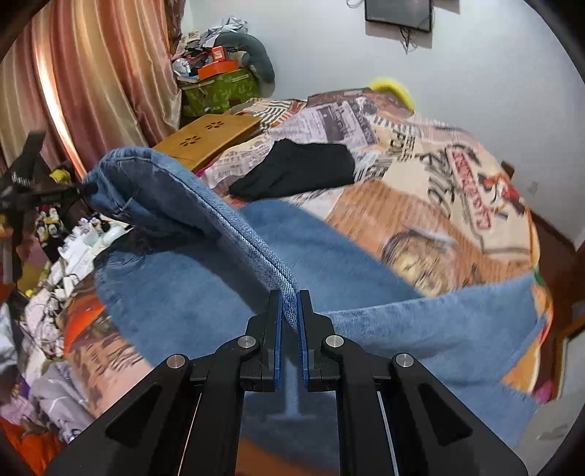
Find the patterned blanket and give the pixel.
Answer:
(421, 157)

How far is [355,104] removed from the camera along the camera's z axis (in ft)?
1.97

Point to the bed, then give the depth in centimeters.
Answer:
[456, 190], 35.1 centimeters

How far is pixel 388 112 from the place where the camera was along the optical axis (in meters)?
0.57

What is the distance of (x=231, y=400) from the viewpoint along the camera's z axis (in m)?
0.05

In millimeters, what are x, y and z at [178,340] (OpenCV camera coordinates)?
(-93, 85, 168)

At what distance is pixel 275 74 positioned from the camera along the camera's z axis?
1.38 meters

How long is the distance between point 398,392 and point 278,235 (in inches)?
8.66

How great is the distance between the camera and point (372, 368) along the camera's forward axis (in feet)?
0.21

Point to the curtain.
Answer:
(91, 91)

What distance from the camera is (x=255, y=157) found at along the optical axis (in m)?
0.57

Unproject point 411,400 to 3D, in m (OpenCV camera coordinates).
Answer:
(0.035, 0.044, 0.045)

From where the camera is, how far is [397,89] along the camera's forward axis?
3.466 feet

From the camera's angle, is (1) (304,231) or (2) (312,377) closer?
(2) (312,377)

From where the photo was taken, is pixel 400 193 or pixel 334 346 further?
pixel 400 193

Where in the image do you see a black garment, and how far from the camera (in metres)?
(296,172), 0.473 metres

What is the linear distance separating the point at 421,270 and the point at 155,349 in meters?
0.31

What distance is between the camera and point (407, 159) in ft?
1.35

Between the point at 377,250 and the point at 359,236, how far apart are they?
0.100ft

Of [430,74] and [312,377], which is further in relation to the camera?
[430,74]

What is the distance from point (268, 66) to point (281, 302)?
5.831 feet
